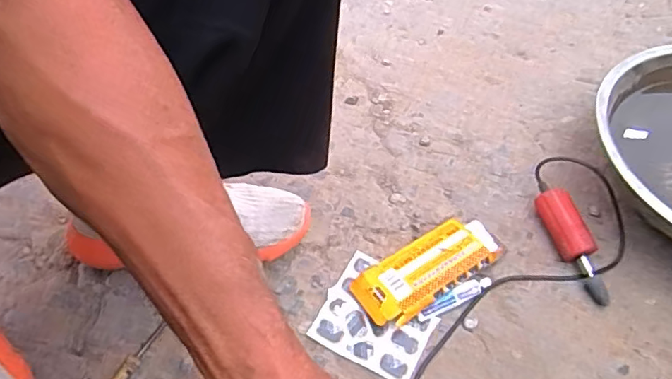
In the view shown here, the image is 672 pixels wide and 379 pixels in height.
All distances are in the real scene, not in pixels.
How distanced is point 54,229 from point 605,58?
34.92 inches

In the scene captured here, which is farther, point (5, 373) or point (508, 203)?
point (508, 203)

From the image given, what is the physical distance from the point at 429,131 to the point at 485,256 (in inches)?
8.93

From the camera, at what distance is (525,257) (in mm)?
695

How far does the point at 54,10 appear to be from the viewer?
0.25 meters

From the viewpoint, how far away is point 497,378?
0.61 meters

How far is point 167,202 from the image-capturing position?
263 mm

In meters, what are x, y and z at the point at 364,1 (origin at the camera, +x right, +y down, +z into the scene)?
(0.051, -0.334, 0.962)

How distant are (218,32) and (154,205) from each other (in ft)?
0.49

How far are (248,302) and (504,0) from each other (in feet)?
2.96

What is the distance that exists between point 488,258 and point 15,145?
0.53 metres

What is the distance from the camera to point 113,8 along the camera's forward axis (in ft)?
0.86

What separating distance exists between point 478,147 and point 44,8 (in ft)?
2.11

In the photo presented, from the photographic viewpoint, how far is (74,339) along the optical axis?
2.003 feet

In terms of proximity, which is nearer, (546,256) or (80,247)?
(80,247)

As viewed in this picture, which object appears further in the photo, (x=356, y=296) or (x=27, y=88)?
(x=356, y=296)

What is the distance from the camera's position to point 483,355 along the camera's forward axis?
0.62 meters

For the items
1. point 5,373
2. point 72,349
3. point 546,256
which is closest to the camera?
point 5,373

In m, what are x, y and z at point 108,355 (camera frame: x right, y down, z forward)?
(-0.252, 0.183, 0.600)

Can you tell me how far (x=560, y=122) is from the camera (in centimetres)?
83.1

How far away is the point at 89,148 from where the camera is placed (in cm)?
25.8

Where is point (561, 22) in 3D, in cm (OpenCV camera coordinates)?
(40.0, -29.6, 96.2)

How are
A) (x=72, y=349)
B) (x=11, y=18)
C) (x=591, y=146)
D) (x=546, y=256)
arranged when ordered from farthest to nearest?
(x=591, y=146) → (x=546, y=256) → (x=72, y=349) → (x=11, y=18)
